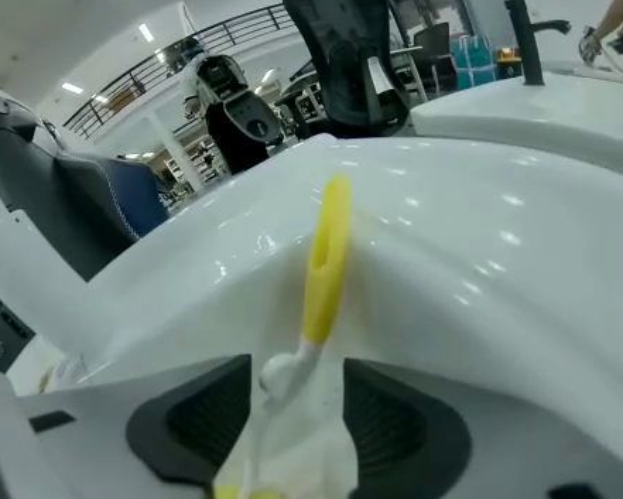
Query: What depth does the camera see pixel (123, 216) at in inches?
Result: 17 inches
Query: What depth does the camera see pixel (137, 197) at in inches?
Result: 20 inches
Query: What depth does the camera see pixel (324, 75) at in inches?
Result: 28 inches
Query: What depth does the camera see pixel (144, 108) at in inches?
Result: 133 inches
Query: What depth does the camera see pixel (181, 341) at in inches?
Result: 4 inches
